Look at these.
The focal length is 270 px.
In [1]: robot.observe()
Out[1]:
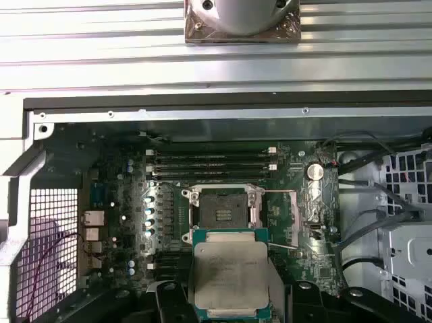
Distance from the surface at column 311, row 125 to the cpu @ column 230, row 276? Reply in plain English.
~17.5cm

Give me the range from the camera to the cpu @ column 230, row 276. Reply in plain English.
Its depth is about 15.5cm.

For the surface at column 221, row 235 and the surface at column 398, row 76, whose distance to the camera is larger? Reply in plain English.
The surface at column 398, row 76 is further.

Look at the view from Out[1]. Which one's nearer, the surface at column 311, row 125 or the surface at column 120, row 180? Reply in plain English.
The surface at column 311, row 125 is nearer.

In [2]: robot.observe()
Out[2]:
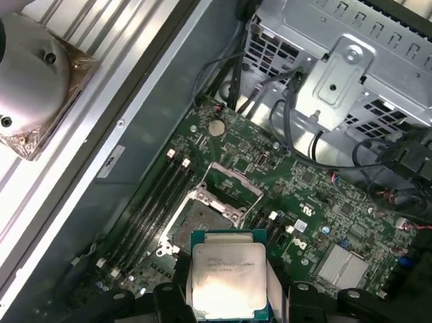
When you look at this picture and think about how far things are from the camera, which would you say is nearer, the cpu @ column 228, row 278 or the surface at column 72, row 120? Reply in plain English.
I'd say the cpu @ column 228, row 278.

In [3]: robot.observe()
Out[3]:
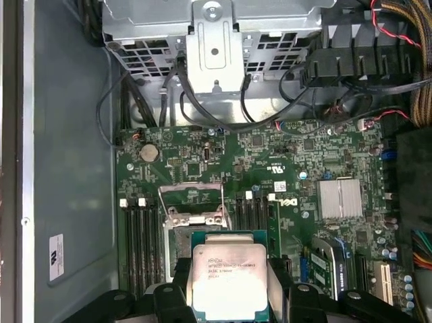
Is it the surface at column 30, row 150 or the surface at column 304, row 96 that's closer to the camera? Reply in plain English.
The surface at column 30, row 150 is in front.

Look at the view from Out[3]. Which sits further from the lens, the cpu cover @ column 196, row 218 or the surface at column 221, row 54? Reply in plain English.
That's the cpu cover @ column 196, row 218.

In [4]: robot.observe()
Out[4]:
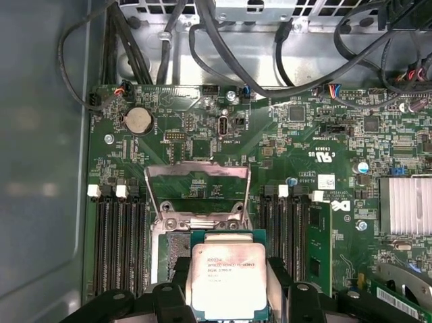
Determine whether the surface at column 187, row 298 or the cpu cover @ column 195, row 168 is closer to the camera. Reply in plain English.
The surface at column 187, row 298, it seems.

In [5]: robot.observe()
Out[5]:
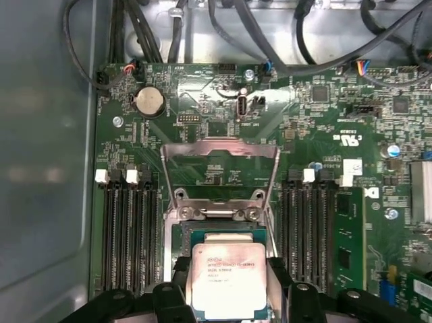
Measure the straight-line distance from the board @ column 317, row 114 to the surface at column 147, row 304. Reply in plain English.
Somewhere around 16.2cm.

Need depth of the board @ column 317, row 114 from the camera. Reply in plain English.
I'd estimate 19.2cm.

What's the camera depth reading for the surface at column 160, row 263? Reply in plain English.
Somewhere near 18.5cm.

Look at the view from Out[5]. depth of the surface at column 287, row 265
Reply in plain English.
Approximately 18.5cm.

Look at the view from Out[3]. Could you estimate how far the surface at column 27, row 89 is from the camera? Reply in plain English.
The surface at column 27, row 89 sits about 15.9cm away.

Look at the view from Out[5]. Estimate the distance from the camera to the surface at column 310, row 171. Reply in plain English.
About 17.1cm.

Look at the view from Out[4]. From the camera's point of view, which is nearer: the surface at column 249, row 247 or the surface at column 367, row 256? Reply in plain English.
That would be the surface at column 249, row 247.

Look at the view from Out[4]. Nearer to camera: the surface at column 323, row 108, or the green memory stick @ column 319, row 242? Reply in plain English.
The green memory stick @ column 319, row 242 is in front.

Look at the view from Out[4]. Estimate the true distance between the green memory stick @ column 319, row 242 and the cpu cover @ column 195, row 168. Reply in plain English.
Roughly 10.1cm in a straight line.

